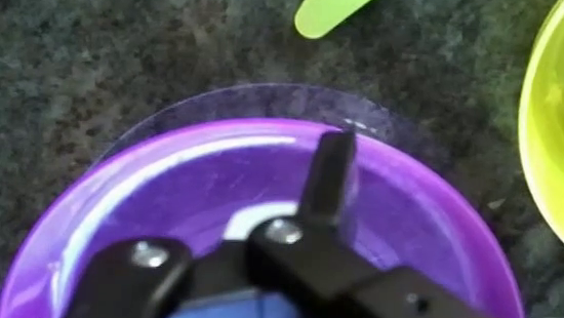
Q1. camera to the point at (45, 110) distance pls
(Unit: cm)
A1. 27.9cm.

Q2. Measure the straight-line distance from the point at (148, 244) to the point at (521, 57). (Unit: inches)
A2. 7.1in.

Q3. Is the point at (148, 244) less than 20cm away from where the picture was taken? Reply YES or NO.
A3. YES.

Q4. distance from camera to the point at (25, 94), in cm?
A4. 27.8cm.

